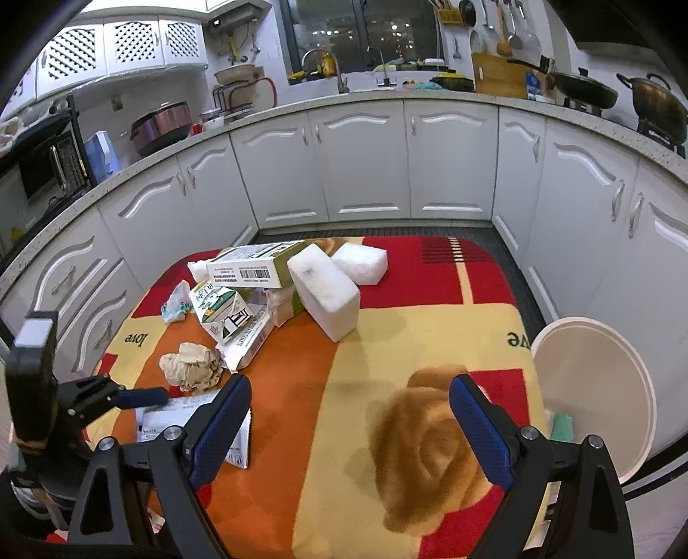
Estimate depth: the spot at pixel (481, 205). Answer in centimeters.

122.9 cm, roughly.

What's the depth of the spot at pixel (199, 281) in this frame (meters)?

0.302 m.

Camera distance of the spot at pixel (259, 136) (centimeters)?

Estimated at 112.3 cm.

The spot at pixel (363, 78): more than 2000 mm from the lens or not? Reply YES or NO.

NO.

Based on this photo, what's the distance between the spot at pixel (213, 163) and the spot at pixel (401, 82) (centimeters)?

Roughly 117.3 cm in a straight line.

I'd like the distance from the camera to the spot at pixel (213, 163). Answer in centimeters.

Somewhere near 104.1 cm.

